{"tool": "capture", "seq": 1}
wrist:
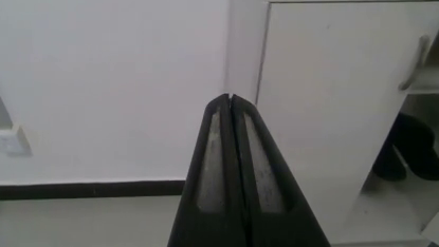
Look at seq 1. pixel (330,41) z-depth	459 millimetres.
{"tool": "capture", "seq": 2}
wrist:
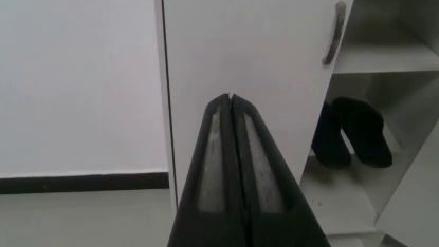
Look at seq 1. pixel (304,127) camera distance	564 millimetres.
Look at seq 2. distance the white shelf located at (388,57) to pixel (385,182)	328 millimetres.
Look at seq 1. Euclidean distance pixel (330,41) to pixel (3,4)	614 millimetres.
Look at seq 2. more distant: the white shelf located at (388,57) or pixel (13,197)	Pixel (13,197).
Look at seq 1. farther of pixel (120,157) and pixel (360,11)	Pixel (120,157).
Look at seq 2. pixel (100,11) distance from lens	675 millimetres.
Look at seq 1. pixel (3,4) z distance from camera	652 millimetres.
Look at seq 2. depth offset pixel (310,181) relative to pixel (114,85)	138 millimetres.
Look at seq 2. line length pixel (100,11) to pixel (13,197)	671 millimetres.
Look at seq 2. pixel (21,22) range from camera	673 millimetres.
